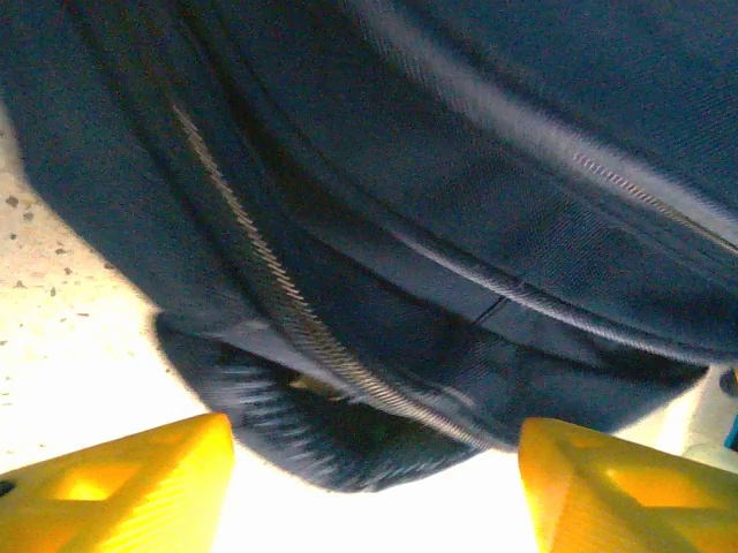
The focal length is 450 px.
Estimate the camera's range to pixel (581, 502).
0.068 m
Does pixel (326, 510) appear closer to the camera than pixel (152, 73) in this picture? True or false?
false
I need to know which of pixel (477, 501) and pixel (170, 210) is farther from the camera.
pixel (477, 501)
